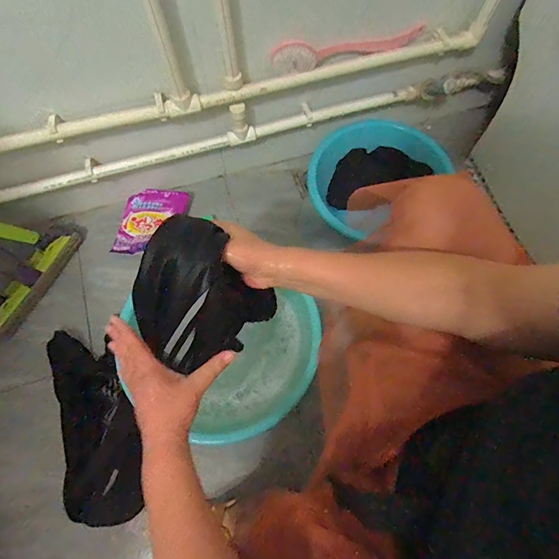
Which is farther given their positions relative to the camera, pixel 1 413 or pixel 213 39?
pixel 1 413

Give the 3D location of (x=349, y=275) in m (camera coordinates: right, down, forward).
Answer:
(0.080, -0.005, 0.413)

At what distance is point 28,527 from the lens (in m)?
0.686

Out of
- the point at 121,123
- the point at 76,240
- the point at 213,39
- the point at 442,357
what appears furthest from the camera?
the point at 76,240

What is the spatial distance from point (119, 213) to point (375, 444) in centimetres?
82.8

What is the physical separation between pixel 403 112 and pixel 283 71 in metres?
0.420

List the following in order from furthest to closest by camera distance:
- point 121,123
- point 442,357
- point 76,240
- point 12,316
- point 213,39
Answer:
1. point 76,240
2. point 12,316
3. point 121,123
4. point 213,39
5. point 442,357

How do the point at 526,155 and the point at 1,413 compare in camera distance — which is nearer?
the point at 1,413

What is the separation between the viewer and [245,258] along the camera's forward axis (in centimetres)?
42.4

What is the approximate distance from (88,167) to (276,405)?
2.105 feet

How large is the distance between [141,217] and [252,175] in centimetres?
31.7

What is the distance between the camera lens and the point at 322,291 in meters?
0.428

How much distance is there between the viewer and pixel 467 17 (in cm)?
76.8

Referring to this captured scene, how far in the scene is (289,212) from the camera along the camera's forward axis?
95.4 cm

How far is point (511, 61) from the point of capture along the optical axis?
2.723 feet

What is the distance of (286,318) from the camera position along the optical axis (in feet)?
2.530

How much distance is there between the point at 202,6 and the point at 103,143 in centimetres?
36.7

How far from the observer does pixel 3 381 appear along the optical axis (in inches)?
29.71

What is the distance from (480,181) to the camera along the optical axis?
39.56 inches

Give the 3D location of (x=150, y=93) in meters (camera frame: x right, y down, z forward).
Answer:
(-0.244, -0.352, 0.683)

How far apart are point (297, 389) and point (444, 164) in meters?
0.707

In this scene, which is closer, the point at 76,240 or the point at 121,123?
the point at 121,123

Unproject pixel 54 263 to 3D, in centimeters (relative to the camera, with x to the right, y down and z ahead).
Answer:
(-53.2, -3.9, 85.1)
